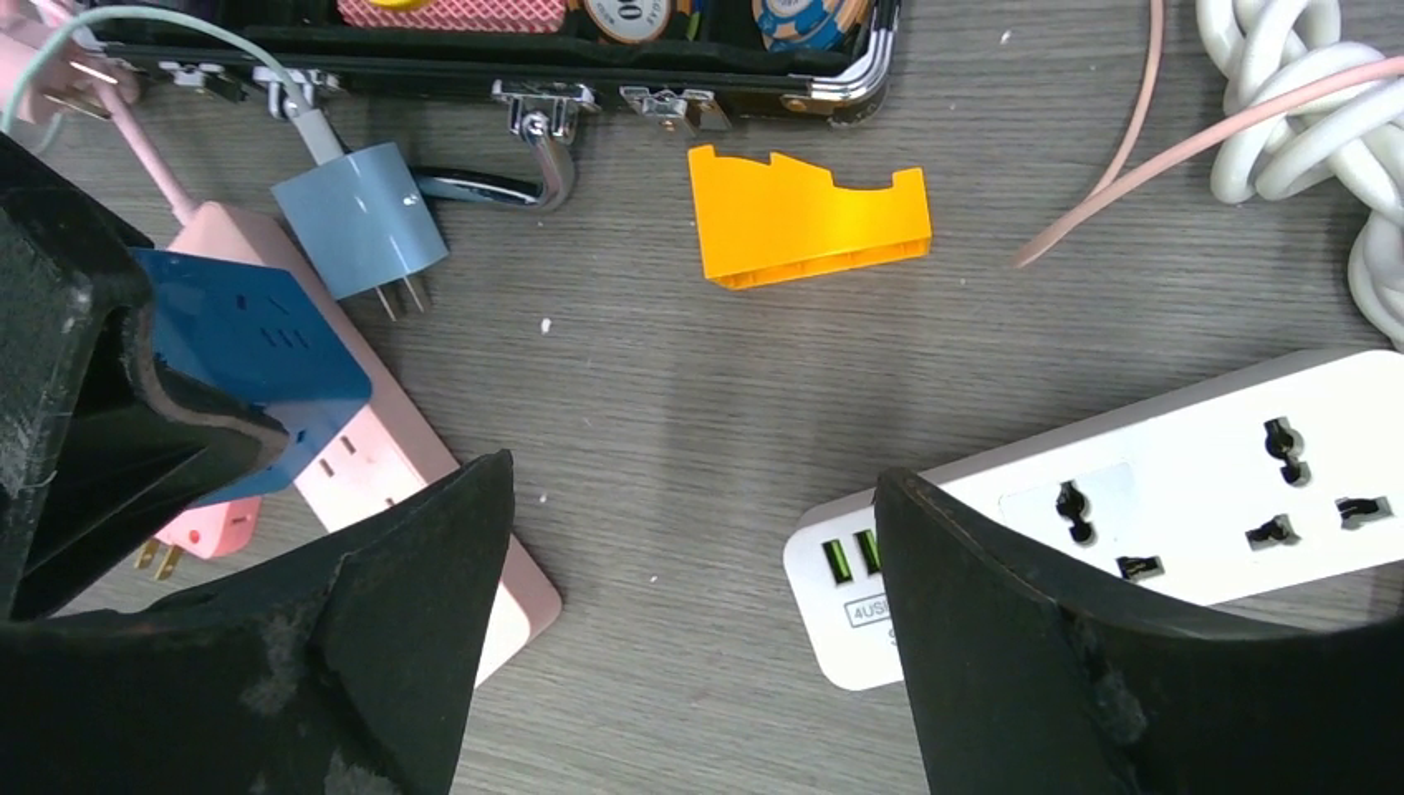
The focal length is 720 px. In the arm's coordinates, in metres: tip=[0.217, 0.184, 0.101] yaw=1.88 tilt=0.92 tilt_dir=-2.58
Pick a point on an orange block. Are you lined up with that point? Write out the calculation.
Orange block: pixel (787, 227)
Where the gripper would land, going straight down: (780, 451)
Error right in the image ≈ 0.007 m
Error up in the image ≈ 0.065 m
Image right, in the arm's axes = (cos(yaw), sin(yaw)) = (cos(1.88), sin(1.88)) = (-0.304, 0.953)
Image up, in the arm's axes = (-sin(yaw), cos(yaw)) = (-0.953, -0.304)
Move = error right × image right + error up × image up = 0.007 × (-0.304, 0.953) + 0.065 × (-0.953, -0.304) = (-0.064, -0.013) m
New position = tip + move = (0.217, 0.184) + (-0.064, -0.013) = (0.153, 0.171) m
Length of the move = √((-0.064)² + (-0.013)²) = 0.065 m
Lined up (within 0.02 m)? 0.065 ≥ 0.02, so no
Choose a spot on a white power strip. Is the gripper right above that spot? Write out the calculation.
White power strip: pixel (1221, 492)
Where the gripper would land, going straight down: (780, 451)
Error right in the image ≈ 0.115 m
Error up in the image ≈ -0.005 m
Image right, in the arm's axes = (cos(yaw), sin(yaw)) = (cos(1.88), sin(1.88)) = (-0.304, 0.953)
Image up, in the arm's axes = (-sin(yaw), cos(yaw)) = (-0.953, -0.304)
Move = error right × image right + error up × image up = 0.115 × (-0.304, 0.953) + (-0.005) × (-0.953, -0.304) = (-0.030, 0.111) m
New position = tip + move = (0.217, 0.184) + (-0.030, 0.111) = (0.187, 0.295) m
Length of the move = √((-0.030)² + 0.111²) = 0.115 m
Lined up (within 0.02 m)? 0.115 ≥ 0.02, so no
